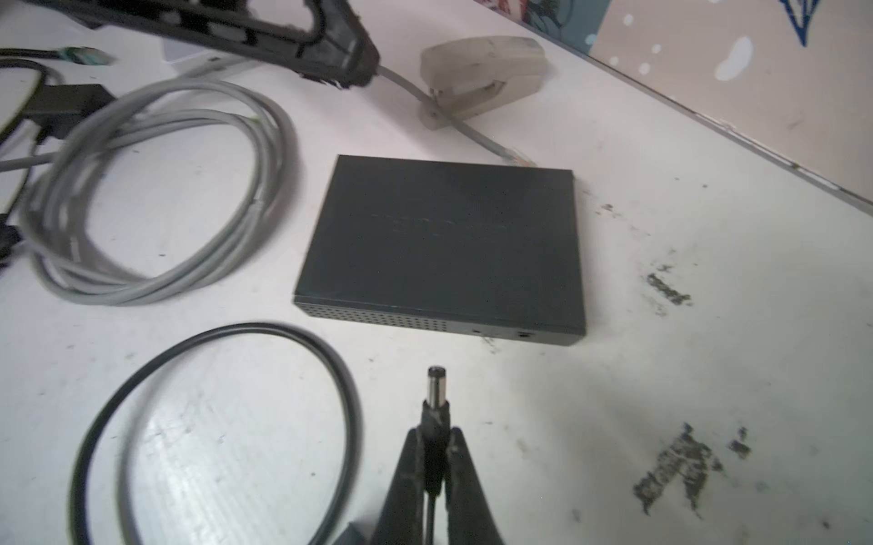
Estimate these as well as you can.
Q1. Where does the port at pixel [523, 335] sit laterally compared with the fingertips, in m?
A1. right by 0.050 m

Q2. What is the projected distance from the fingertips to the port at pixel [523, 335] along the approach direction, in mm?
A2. about 73 mm

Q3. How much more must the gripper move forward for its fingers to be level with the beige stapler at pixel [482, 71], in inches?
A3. about 8.0 in

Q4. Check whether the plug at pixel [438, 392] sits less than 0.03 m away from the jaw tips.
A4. yes

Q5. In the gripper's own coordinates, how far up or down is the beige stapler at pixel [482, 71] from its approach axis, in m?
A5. up by 0.108 m

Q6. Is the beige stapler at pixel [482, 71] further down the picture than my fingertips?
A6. no

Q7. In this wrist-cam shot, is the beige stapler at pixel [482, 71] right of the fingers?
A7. yes

